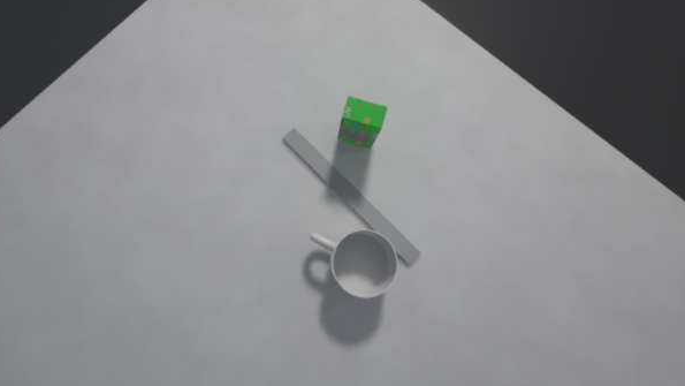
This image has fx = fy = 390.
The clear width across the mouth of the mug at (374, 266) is 7.4 cm.
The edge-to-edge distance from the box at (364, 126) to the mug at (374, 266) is 11.4 cm.
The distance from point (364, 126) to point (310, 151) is 10.4 cm.
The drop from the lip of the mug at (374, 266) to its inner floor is 5.4 cm.
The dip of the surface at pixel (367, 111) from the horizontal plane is 0°.
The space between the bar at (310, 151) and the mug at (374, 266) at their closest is 0.6 cm.
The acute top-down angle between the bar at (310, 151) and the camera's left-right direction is 45°.
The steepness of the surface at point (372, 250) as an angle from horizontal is 0°.
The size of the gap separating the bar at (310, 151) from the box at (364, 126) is 3.2 cm.
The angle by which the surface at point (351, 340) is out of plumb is 90°.
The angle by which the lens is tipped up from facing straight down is 9°.
